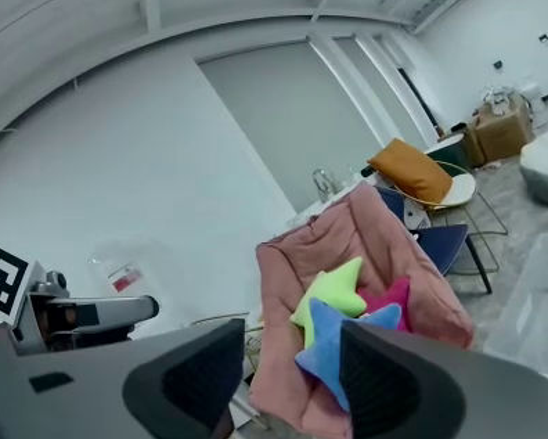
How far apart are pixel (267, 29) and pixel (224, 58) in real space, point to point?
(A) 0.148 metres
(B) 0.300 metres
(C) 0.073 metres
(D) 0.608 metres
(D) 0.608 metres
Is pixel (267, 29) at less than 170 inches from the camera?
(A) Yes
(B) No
(A) Yes
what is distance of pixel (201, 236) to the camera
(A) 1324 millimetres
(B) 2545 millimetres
(A) 1324 millimetres
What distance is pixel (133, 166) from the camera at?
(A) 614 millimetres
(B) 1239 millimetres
(B) 1239 millimetres
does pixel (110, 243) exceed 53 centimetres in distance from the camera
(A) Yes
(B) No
(A) Yes
